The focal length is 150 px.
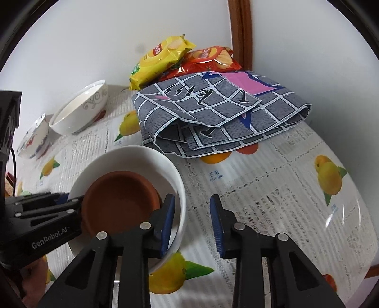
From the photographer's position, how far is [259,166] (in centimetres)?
16.9

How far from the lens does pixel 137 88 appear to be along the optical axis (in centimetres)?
32.4

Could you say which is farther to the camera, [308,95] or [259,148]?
[308,95]

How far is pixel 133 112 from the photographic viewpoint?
0.878ft

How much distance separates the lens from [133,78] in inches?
11.76

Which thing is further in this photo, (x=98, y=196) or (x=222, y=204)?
(x=222, y=204)

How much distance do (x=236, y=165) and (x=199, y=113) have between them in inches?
3.36

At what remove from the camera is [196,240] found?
0.130m

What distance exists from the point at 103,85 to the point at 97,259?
361mm

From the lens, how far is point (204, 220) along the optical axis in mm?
142

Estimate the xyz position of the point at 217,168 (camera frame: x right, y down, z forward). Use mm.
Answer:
(30, 8, 175)

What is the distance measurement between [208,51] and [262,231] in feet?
1.284

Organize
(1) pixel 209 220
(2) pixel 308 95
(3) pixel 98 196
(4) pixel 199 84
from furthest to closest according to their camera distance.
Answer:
(2) pixel 308 95
(4) pixel 199 84
(1) pixel 209 220
(3) pixel 98 196

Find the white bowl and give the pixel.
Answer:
(132, 156)

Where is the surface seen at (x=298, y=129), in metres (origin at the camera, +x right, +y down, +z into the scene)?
(0.180, -0.054, 0.196)

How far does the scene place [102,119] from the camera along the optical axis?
29.1cm

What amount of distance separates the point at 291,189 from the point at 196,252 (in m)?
0.130

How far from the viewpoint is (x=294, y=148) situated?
0.176 meters

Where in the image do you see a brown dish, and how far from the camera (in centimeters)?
(118,201), 12.0 centimeters
